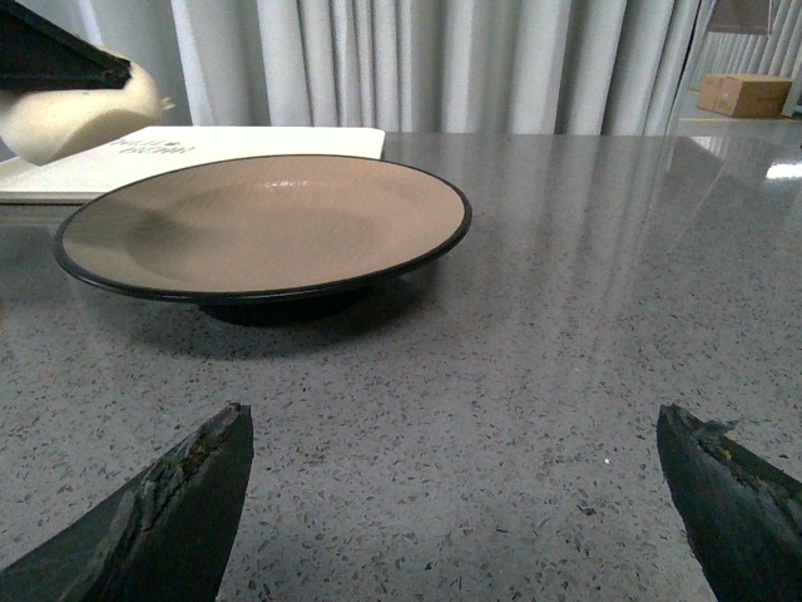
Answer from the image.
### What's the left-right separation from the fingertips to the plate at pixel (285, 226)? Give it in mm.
Left: 88 millimetres.

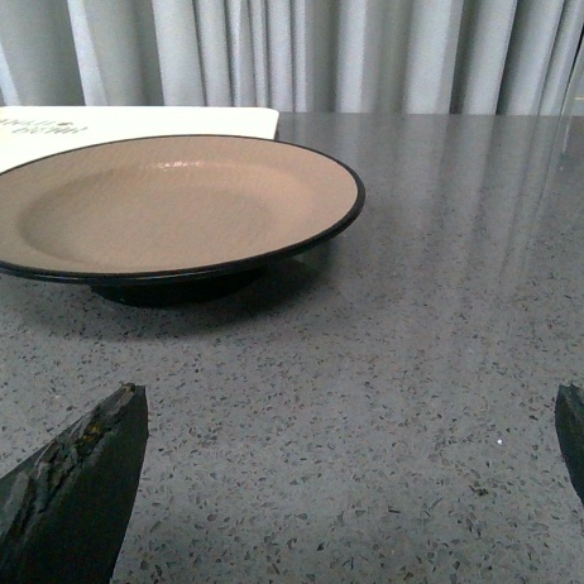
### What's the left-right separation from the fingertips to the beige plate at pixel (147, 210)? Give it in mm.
Left: 109 millimetres.

